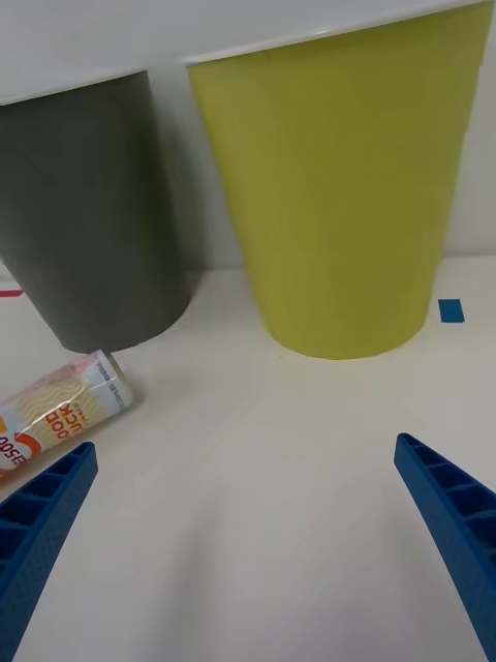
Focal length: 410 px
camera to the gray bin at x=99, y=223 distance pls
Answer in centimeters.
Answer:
Around 33.4 centimeters.
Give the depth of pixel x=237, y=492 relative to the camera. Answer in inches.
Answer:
Roughly 10.2 inches from the viewpoint.
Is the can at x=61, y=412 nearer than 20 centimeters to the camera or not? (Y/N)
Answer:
N
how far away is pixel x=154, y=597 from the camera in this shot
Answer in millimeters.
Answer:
Its depth is about 217 millimeters.
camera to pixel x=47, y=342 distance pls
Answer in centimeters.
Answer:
Estimated at 44.7 centimeters.
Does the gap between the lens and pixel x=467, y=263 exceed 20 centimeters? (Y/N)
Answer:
Y
